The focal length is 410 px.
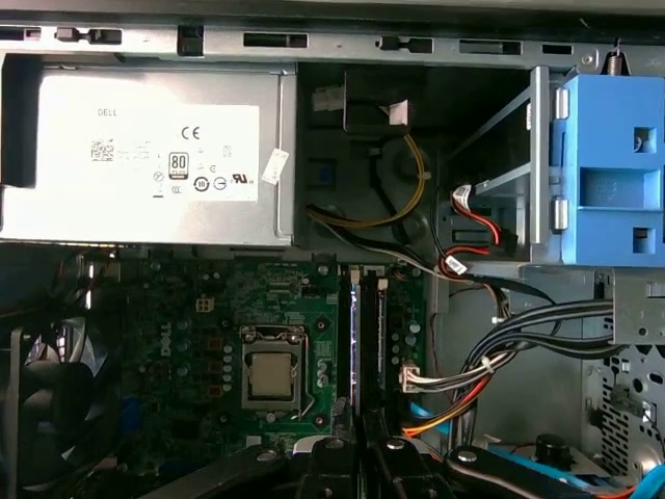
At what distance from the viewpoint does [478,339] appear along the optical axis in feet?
1.113

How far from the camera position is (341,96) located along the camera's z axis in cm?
24.7

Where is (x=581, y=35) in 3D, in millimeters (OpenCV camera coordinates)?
(107, -94, 174)

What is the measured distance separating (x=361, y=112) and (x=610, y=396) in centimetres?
30.3

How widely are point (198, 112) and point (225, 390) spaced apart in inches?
8.40

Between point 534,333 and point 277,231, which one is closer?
point 277,231

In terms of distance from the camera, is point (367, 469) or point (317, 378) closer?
point (367, 469)

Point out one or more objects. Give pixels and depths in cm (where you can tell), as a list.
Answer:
- blue drive cage [608,167]: 17.2 cm
- ram [353,333]
- power supply [147,156]: 18.2 cm
- processor socket [271,375]: 31.7 cm

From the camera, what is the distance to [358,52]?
174 millimetres

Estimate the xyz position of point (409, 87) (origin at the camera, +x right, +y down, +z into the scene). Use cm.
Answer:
(3.5, -7.5, 18.5)

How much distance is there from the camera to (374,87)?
184 millimetres

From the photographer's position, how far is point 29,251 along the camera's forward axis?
0.705 feet

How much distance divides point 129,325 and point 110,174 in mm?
178

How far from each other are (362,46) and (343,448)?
0.155m

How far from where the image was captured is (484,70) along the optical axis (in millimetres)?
181

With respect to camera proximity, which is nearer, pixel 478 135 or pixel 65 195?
pixel 65 195

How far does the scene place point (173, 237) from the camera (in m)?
0.182

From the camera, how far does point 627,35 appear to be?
0.175 m
